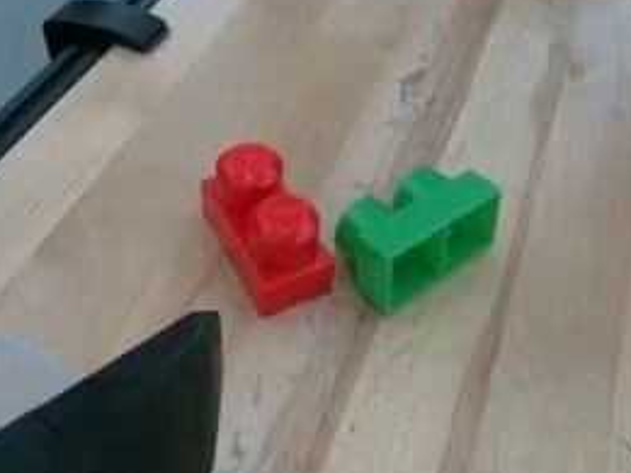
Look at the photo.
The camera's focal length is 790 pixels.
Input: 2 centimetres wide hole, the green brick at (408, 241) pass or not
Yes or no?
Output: no
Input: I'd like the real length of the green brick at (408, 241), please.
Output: Probably 6.6 centimetres.
